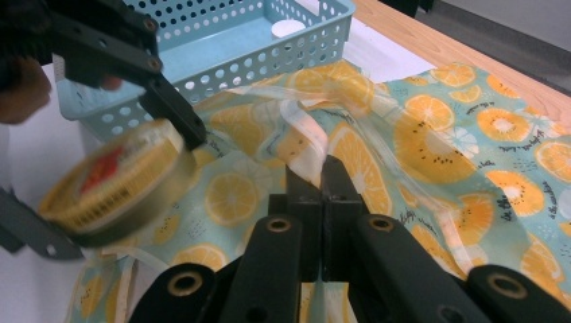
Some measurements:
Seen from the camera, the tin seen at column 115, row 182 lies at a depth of 0.119 m.
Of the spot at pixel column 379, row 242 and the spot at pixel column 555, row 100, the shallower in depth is the spot at pixel column 379, row 242.
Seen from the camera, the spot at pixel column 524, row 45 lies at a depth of 1.345 m.
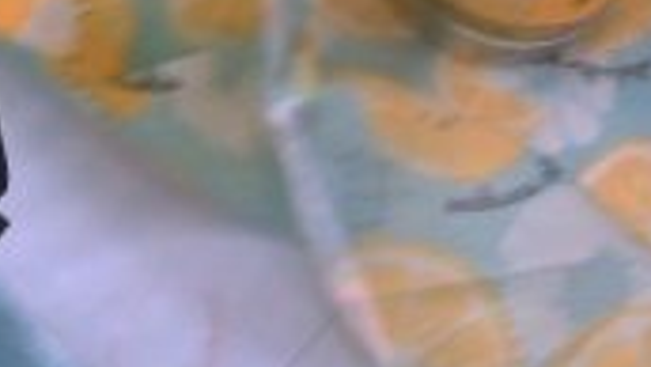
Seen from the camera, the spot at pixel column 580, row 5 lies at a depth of 0.217 m.
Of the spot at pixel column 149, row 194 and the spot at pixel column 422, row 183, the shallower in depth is the spot at pixel column 422, row 183.
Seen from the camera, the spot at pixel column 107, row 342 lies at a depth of 0.194 m.
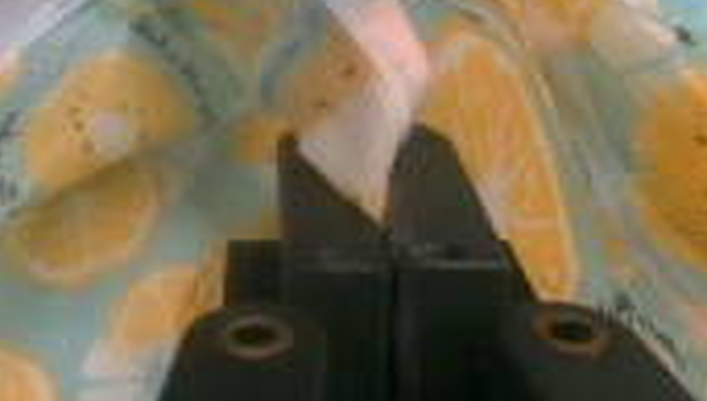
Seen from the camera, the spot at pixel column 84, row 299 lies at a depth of 0.232 m.
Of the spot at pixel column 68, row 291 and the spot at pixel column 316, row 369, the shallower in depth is the spot at pixel column 316, row 369.
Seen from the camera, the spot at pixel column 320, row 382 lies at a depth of 0.068 m.
